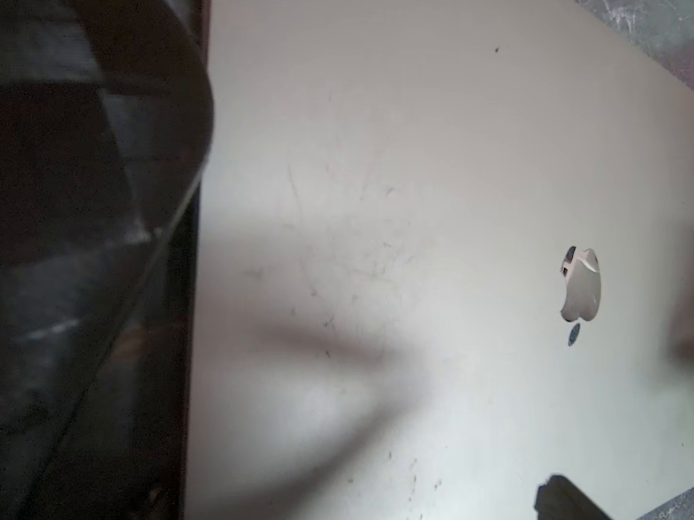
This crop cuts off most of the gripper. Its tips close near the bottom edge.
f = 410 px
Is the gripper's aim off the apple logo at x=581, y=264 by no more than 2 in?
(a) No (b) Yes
(a)
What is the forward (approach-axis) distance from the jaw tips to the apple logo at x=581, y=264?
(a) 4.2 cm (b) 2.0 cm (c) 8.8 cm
(c)
